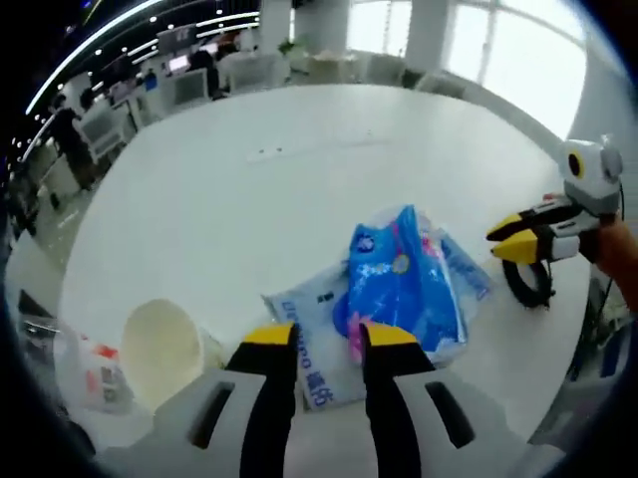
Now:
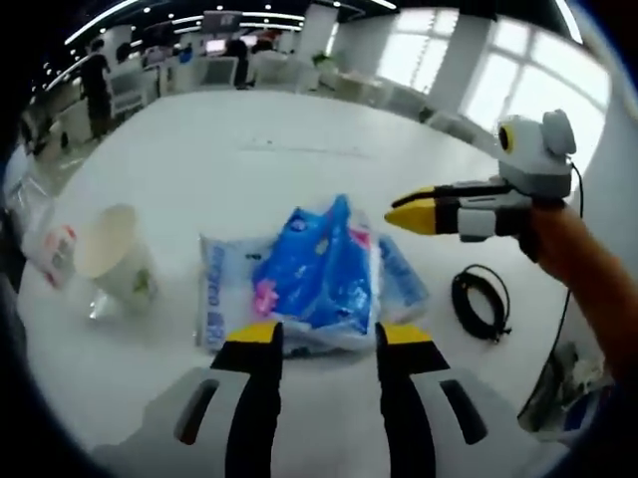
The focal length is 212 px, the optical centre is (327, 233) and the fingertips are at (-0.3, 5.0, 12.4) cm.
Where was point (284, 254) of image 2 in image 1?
[361, 282]
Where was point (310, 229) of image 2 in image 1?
[379, 247]
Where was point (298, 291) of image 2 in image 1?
[395, 318]
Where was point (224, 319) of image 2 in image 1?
[322, 376]
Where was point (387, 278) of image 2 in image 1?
[455, 278]
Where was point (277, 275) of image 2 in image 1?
[363, 308]
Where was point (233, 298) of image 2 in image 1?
[323, 350]
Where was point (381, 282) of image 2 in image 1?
[452, 284]
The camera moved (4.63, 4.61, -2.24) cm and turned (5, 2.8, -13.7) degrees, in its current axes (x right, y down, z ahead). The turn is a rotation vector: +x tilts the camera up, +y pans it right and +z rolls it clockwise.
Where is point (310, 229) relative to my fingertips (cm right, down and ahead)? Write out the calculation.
In image 1: (379, 247)
Lens distortion: small
With the camera's turn undone = (379, 247) rotated by (-5, -2.8, 13.7) degrees = (362, 276)
Parallax in x = 362 - 310 = 52 px
Pixels from centre = 362 - 327 = 35 px
Depth = (focal length × move right - pixels from centre × move ahead) / parallax = (212 × 4.63 - 35 × (-2.24)) / 52 = (981.56 - (-78.4)) / 52 = 1059.96 / 52 = 20.4 cm
Right of the camera = (x - centre x) × depth / focal length = (310 - 327) × 20.4 / 212 = -1.6 cm
Down from the camera = (y - centre y) × depth / focal length = (229 - 233) × 20.4 / 212 = -0.4 cm
Offset = (right, down, depth) - fingertips = (-1.6, -0.4, 20.4) - (-0.3, 5.0, 12.4) = (-1.3, -5.4, 8.0) cm
If I closed now, would that point be between the fingertips? no
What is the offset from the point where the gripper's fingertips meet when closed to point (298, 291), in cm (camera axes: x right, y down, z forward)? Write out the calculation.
In image 1: (395, 318)
Lens distortion: too large to triangulate
Estimated depth ≈ 15.7 cm
Right of the camera = (x - centre x) × depth / focal length = (298 - 327) × 15.7 / 212 = -2.1 cm
Down from the camera = (y - centre y) × depth / focal length = (291 - 233) × 15.7 / 212 = 4.3 cm
Offset = (right, down, depth) - fingertips = (-2.1, 4.3, 15.7) - (-0.3, 5.0, 12.4) = (-1.8, -0.7, 3.3) cm
If I closed now, would that point be between the fingertips? no
